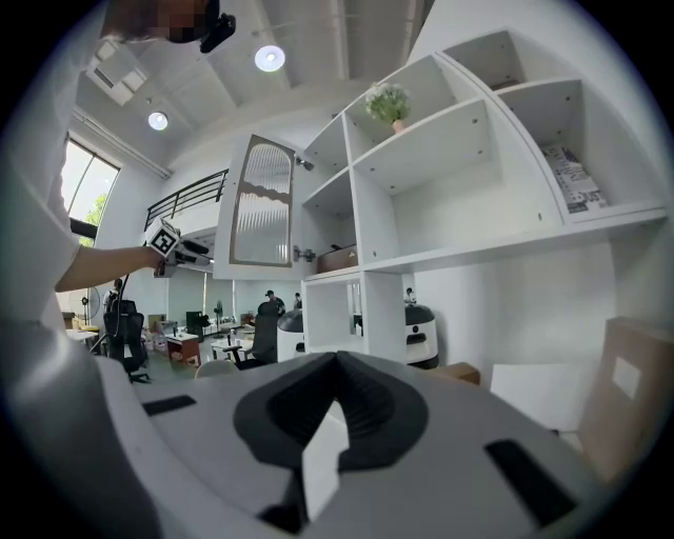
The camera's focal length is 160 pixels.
Taking 200 centimeters as the threshold, is the point at (236, 304) beyond it from the camera?
=> Yep.
How much more distant than the point at (316, 239) is the point at (409, 344)? I need it in cm. Digits only.
=> 37.7
For the log: distance between the point at (409, 344) and the point at (326, 210)? I need it in cm. Digits only.
=> 103.8
How far is the point at (291, 135) from where the picture was taken? I need it in cm. Digits only.
=> 253.9
